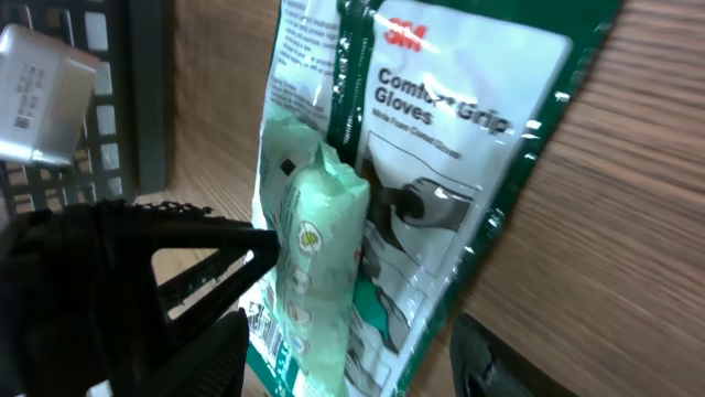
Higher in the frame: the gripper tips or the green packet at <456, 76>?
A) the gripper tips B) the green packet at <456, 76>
B)

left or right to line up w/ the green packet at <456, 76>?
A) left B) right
B)

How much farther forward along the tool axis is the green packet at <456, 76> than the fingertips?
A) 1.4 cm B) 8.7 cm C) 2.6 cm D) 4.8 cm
D)

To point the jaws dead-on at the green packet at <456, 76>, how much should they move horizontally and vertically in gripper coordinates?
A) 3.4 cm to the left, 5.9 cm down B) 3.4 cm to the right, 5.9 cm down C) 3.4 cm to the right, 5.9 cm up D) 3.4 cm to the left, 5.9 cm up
C)

